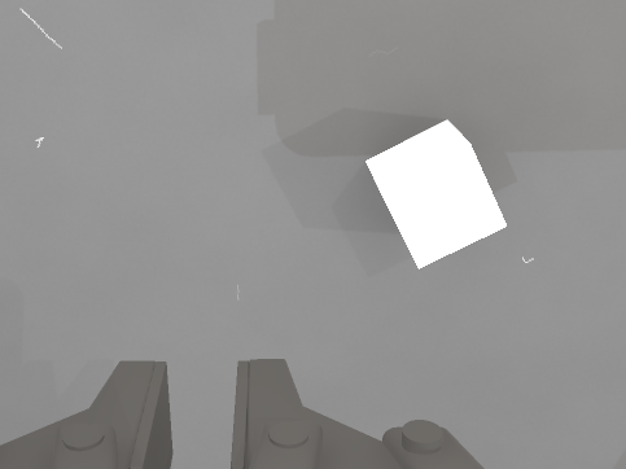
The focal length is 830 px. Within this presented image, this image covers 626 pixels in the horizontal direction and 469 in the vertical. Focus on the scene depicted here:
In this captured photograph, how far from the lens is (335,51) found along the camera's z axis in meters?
0.209

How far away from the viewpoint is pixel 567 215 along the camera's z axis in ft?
0.755

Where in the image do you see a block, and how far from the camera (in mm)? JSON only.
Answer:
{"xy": [436, 193], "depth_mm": 200}

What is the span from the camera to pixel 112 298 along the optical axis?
0.751ft

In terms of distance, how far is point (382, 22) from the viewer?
20.7cm

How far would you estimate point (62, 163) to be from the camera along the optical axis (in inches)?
8.42

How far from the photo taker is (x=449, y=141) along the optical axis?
20.3 centimetres

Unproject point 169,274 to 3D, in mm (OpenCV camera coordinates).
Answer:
(-40, 11, 227)

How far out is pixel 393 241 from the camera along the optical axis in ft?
0.751

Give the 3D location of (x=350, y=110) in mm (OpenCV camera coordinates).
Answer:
(10, -32, 215)

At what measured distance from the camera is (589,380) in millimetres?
250

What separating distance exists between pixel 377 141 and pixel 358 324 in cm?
5.4

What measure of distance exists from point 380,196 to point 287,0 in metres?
0.057
